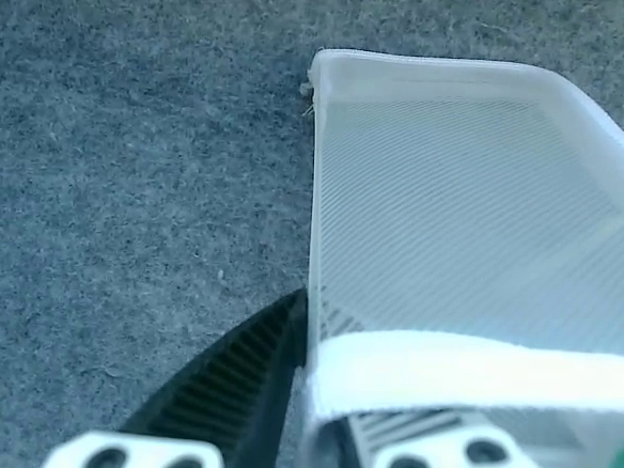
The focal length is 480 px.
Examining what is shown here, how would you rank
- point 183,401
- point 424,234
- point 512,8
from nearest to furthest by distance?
point 183,401
point 424,234
point 512,8

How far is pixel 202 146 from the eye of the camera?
0.849 feet

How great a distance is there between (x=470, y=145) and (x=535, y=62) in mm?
74

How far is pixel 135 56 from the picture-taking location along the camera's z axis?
0.847ft

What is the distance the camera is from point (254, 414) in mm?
91

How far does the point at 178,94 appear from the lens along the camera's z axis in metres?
0.26

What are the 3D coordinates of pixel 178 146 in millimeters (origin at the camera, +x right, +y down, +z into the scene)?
(-71, -46, 259)

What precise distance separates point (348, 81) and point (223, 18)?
0.08 metres

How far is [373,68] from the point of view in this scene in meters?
0.24

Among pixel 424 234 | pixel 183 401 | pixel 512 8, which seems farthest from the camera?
pixel 512 8

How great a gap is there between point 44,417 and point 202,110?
0.18m

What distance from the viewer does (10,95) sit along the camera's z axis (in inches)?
10.16

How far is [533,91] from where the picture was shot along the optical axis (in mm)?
244

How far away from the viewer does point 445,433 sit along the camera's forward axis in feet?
0.26

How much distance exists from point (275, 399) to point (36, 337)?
0.21m

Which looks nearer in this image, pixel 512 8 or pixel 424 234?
pixel 424 234

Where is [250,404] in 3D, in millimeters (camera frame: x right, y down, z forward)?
(-12, 33, 94)

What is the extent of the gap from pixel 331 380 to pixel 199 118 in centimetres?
19.7

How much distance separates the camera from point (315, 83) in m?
0.25

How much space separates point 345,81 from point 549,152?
0.10 m

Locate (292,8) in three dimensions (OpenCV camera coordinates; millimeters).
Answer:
(-10, -120, 257)

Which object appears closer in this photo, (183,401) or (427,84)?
(183,401)

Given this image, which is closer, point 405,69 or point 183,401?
point 183,401
